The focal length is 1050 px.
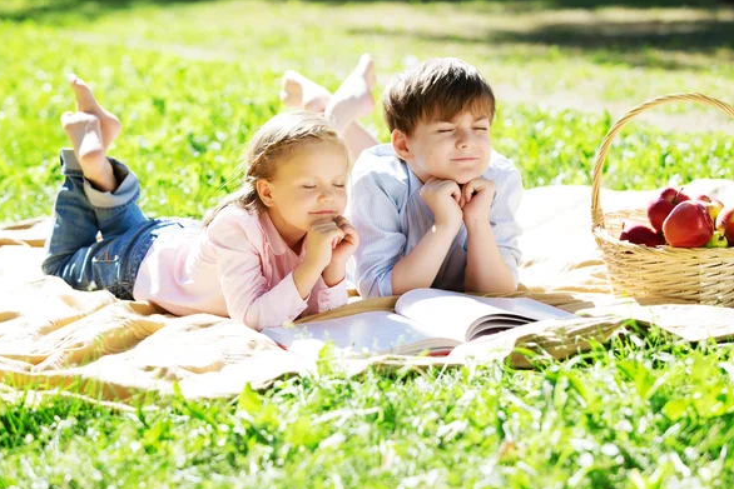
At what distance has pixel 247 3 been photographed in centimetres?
1935

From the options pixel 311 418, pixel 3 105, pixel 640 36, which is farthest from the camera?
pixel 640 36

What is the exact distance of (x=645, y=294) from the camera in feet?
12.7

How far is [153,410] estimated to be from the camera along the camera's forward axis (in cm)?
292

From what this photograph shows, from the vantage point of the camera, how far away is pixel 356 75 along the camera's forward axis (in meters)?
5.16

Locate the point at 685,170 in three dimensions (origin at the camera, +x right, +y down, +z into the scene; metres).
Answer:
(1.73, -0.40, 5.73)

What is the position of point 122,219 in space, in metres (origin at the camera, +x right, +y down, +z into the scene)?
(-1.04, -0.11, 4.48)

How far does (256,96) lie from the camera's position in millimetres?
8550

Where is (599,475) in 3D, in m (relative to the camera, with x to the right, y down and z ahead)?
(0.53, 0.53, 2.40)

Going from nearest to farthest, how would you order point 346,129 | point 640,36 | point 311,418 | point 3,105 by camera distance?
point 311,418 < point 346,129 < point 3,105 < point 640,36

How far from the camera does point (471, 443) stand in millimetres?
2618

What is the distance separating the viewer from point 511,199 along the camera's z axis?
427 centimetres

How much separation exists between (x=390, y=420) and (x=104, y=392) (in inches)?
35.5

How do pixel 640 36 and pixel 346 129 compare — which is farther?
pixel 640 36

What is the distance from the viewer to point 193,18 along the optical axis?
55.5 feet

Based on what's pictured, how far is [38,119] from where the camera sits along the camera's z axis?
26.3 feet

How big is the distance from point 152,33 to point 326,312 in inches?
452

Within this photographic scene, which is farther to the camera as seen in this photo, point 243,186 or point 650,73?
point 650,73

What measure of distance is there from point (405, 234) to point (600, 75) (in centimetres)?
678

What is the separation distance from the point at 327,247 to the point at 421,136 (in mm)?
669

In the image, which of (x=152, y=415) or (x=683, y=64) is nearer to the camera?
(x=152, y=415)

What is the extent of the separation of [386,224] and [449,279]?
1.17 feet

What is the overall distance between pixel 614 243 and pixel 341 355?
1.28 meters
